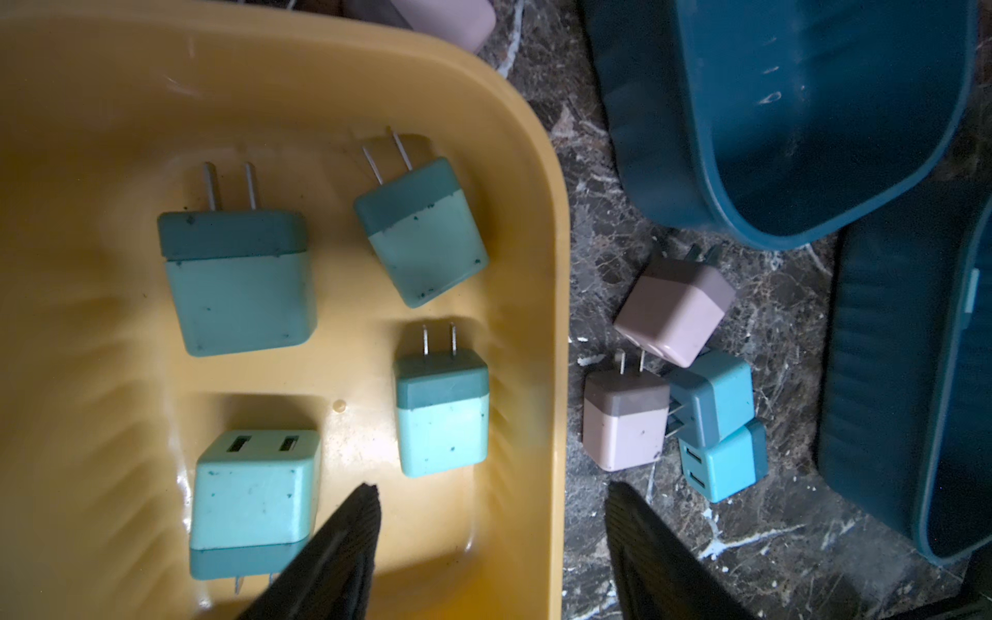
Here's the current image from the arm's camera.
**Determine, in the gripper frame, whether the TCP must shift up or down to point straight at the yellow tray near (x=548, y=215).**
Up.

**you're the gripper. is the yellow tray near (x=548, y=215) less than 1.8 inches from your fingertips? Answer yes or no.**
No.

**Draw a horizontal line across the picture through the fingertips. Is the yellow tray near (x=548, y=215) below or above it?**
Above.

